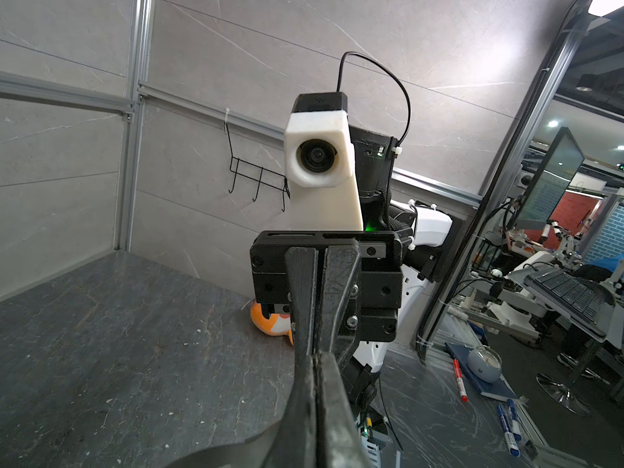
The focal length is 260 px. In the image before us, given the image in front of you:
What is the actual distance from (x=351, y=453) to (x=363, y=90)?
0.747m

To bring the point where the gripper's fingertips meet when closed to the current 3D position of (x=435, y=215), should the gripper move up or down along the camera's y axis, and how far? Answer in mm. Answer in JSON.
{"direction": "up", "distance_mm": 77}

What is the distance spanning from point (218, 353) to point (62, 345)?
292 mm

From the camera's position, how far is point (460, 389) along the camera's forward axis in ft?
2.424

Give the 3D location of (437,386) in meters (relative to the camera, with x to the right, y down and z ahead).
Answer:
(0.346, 0.390, 0.730)

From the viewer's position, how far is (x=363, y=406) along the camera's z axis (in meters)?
0.512

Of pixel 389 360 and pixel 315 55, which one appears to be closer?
pixel 315 55

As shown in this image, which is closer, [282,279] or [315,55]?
[282,279]

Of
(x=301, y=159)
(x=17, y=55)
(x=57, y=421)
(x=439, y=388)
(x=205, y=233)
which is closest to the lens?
(x=301, y=159)

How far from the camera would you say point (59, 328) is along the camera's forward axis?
0.563 m

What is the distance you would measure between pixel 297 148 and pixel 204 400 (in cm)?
55.6

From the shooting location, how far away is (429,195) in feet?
2.353

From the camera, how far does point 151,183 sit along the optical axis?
84.2 cm

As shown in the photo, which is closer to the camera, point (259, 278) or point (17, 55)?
point (259, 278)

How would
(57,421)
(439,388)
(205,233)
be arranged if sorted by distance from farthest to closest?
(205,233)
(439,388)
(57,421)

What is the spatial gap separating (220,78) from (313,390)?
0.825 m

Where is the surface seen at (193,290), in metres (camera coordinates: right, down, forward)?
(-0.349, 0.153, 0.788)

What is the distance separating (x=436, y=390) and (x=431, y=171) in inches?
21.85

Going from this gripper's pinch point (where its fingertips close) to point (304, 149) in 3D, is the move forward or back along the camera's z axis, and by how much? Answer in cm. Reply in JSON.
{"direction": "forward", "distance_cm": 3.5}

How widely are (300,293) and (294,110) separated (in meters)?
0.090

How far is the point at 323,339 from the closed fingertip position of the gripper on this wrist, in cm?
2.3

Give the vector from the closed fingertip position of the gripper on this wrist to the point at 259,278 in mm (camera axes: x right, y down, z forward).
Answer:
(-37, -19, 84)

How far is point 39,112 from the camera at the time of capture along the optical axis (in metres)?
0.558

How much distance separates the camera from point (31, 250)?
0.637 m

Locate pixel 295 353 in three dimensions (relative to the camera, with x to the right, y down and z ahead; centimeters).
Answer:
(-0.7, 4.9, 11.7)

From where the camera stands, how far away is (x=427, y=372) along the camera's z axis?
76.9 centimetres

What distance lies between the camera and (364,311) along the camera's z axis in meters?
0.179
